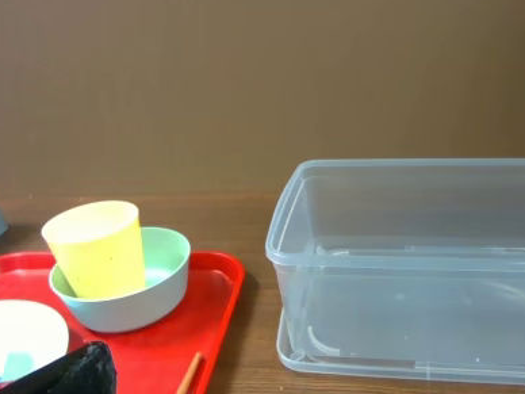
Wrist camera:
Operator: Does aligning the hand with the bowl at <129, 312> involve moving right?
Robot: No
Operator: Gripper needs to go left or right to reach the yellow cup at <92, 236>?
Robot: Left
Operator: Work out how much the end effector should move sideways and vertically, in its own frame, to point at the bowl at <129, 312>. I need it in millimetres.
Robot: 161 mm left, then 158 mm down
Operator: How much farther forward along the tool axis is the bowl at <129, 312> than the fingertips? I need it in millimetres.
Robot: Approximately 215 mm
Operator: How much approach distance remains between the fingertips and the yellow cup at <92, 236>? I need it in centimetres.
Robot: Approximately 24.7 cm
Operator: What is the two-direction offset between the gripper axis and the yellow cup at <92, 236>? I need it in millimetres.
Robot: 195 mm left, then 105 mm down
